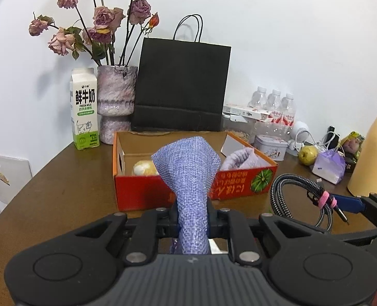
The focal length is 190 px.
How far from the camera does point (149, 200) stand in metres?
0.310

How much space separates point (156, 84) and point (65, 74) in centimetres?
38.5

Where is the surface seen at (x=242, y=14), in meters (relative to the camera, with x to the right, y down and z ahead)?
(0.184, -0.482, 0.528)

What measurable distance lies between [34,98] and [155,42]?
21.88 inches

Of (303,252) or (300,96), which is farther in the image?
(300,96)

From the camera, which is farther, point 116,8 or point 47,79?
point 47,79

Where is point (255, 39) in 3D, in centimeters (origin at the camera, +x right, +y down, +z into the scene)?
(23.3, -40.3, 56.6)

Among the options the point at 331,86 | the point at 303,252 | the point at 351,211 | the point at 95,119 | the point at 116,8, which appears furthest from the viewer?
the point at 331,86

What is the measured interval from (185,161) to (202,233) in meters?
0.064

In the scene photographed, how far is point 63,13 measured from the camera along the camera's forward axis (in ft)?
1.519

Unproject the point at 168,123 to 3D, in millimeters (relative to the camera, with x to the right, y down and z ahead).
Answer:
(-59, -85, 556)

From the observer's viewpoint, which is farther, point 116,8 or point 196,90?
point 196,90

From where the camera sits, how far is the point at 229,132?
0.593m

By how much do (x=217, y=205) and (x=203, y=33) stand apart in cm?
53.9

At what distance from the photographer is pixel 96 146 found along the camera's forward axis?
0.540 metres

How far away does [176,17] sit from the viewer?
52.6 centimetres

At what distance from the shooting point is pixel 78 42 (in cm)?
41.0

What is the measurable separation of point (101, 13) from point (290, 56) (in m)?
0.642

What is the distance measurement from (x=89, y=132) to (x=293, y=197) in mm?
572

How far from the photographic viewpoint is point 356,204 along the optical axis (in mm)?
155

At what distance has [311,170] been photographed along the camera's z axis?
21.61 inches

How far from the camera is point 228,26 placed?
547 mm

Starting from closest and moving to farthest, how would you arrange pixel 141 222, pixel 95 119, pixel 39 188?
1. pixel 141 222
2. pixel 39 188
3. pixel 95 119
